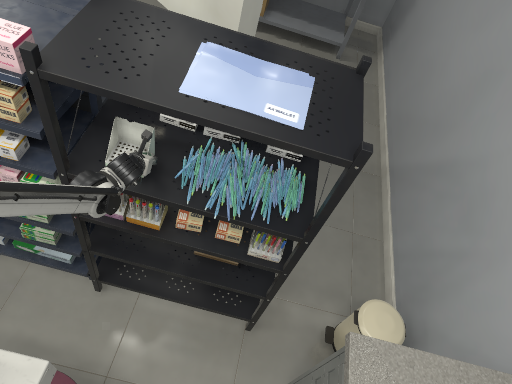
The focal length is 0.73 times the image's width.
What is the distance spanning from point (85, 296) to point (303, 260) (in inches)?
49.95

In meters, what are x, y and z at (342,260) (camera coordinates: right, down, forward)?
(0.562, 0.445, 2.465)

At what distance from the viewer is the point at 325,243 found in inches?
98.98

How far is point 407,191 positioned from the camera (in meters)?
2.512

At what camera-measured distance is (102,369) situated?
1813mm

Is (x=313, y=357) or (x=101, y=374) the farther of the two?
(x=313, y=357)

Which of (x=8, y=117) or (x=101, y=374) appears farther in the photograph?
(x=101, y=374)

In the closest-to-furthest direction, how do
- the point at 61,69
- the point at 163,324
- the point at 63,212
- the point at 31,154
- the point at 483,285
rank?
the point at 63,212 → the point at 61,69 → the point at 31,154 → the point at 483,285 → the point at 163,324

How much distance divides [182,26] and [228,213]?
1.948ft

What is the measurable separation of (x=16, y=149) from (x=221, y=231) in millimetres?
750

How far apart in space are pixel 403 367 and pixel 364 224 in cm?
154.7

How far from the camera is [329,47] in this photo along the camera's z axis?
3.974m

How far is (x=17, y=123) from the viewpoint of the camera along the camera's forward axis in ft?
3.717

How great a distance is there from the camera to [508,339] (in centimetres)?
138.1

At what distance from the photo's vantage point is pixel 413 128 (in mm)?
2696

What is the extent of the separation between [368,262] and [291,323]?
70.3 centimetres

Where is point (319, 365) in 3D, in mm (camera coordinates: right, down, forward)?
(257, 701, 1534)

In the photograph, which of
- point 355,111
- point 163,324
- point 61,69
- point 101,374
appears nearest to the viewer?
point 61,69

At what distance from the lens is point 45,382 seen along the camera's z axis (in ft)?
3.121

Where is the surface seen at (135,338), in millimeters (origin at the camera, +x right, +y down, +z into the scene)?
(-611, 743, 1924)

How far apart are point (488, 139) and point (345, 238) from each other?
3.511 ft

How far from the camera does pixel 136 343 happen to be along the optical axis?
6.271 ft
